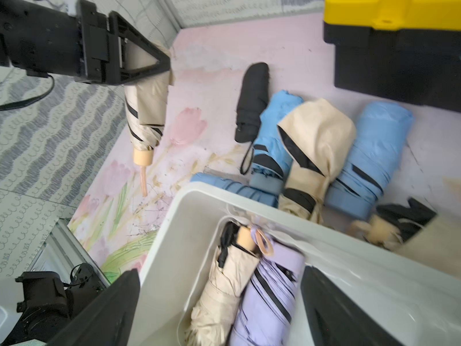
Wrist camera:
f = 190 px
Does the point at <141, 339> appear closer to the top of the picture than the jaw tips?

No.

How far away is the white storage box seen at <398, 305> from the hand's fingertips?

Roughly 26.4 centimetres.

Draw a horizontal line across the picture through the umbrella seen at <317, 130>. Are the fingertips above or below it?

Below.

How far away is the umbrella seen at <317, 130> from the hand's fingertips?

Roughly 20.7 centimetres.

